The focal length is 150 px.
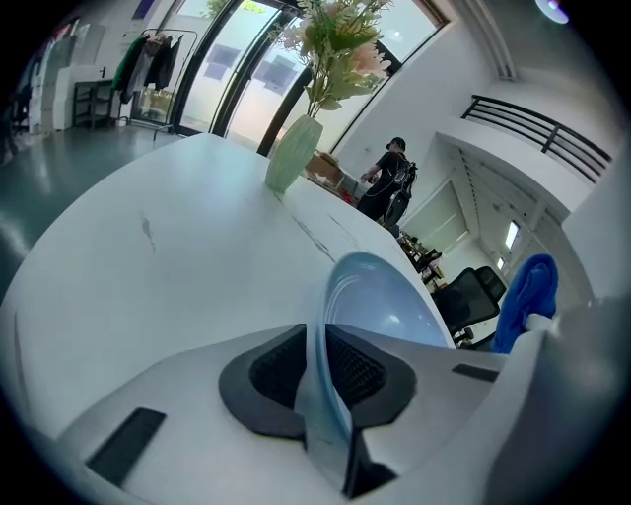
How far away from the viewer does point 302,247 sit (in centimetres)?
18.4

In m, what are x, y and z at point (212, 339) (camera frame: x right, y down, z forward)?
(-0.065, 0.056, 0.074)

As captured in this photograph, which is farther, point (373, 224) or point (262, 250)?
point (373, 224)

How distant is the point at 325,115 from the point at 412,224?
306.0 centimetres

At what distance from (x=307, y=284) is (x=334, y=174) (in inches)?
83.06

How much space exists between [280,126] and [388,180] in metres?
1.712

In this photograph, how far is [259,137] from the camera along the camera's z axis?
72.86 inches

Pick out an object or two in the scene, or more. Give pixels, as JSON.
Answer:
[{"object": "blue plate", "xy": [380, 307]}]

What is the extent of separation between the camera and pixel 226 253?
0.387 feet

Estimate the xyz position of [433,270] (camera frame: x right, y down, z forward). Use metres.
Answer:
(1.002, 0.165, 1.071)

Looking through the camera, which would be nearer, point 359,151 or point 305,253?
point 305,253

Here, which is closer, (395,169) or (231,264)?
(231,264)

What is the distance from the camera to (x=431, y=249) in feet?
13.433

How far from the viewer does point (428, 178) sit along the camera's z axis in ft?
7.700

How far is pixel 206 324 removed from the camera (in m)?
0.078

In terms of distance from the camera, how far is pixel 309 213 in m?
0.258

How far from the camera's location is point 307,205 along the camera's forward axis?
0.903 feet

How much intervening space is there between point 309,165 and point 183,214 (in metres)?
1.973
